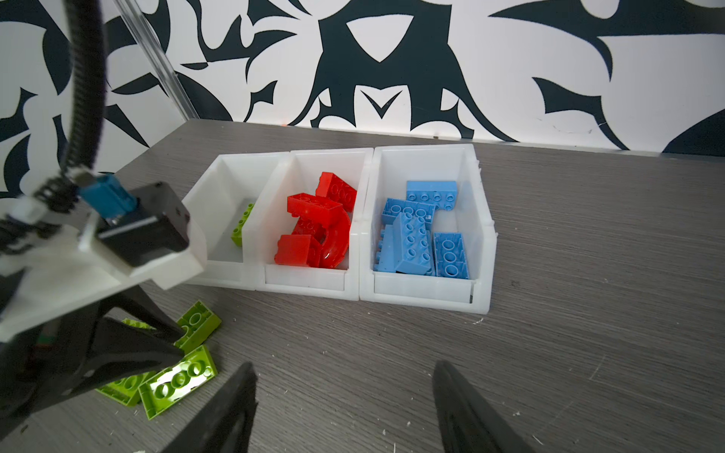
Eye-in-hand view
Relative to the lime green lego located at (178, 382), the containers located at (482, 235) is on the right in the image.
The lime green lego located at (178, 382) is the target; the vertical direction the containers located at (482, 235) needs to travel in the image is down.
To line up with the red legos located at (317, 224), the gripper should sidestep left.
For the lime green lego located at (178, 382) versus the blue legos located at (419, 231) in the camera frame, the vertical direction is down.
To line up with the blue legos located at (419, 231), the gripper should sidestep right.
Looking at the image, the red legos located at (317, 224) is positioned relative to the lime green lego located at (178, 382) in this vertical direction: up.
